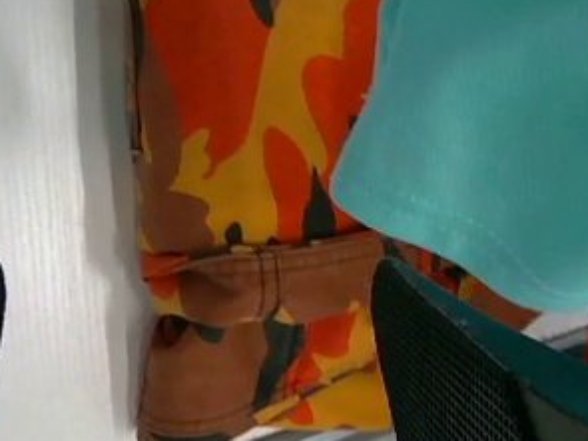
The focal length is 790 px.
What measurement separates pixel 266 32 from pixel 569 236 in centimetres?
18.9

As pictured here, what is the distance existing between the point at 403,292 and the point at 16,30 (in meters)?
0.244

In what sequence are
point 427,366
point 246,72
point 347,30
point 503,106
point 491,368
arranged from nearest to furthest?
point 491,368
point 427,366
point 503,106
point 246,72
point 347,30

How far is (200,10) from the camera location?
32.1 centimetres

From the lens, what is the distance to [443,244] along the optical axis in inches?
8.53

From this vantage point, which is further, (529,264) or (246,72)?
(246,72)

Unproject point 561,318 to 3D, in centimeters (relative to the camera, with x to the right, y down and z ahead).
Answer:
(19.5, 7.1, 60.5)

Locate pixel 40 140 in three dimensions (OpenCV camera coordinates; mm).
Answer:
(-111, -35, 334)

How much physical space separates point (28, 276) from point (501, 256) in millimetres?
216

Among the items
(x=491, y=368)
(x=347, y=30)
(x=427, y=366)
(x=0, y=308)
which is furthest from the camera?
(x=347, y=30)

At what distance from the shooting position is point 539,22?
17.6cm

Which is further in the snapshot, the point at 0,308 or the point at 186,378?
the point at 186,378

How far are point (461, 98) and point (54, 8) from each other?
20.7cm

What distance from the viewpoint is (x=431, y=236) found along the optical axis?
21.6cm

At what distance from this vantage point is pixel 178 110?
326 mm

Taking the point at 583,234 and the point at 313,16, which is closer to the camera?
the point at 583,234

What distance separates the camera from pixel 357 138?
215 millimetres

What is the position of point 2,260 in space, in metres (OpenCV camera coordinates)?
(-0.128, 0.018, 0.332)

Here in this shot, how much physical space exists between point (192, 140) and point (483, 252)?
15.3 centimetres

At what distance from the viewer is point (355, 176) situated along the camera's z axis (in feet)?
0.707

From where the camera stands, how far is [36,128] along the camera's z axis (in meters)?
0.331

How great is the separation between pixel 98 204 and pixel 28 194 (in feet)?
0.113

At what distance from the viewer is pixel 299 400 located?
42.0 cm
